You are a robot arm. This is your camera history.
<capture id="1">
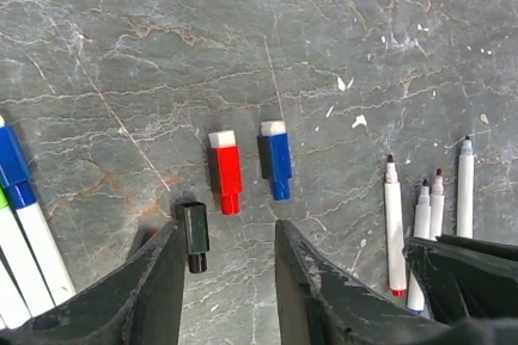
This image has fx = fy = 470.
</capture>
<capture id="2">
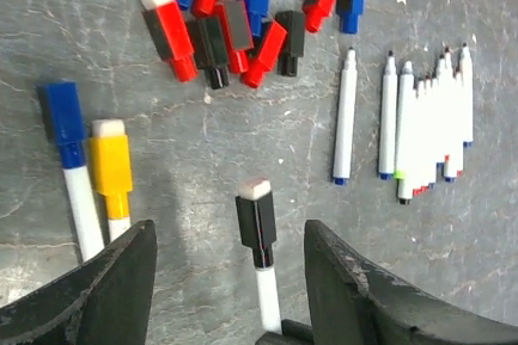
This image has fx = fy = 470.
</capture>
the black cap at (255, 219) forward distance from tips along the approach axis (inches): 1.1
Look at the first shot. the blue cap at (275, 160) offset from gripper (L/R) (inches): 0.9 right
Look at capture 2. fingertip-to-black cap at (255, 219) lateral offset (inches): 0.4 right
